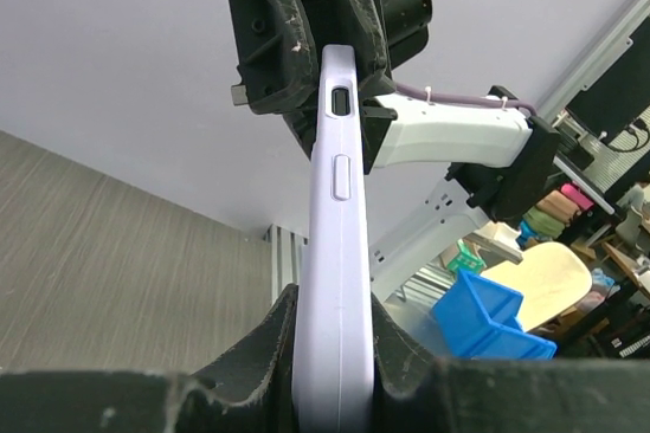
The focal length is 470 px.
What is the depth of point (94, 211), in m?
0.657
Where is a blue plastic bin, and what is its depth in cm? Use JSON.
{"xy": [476, 315], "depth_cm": 87.5}
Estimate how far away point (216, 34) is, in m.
0.672
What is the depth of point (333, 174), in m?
0.106
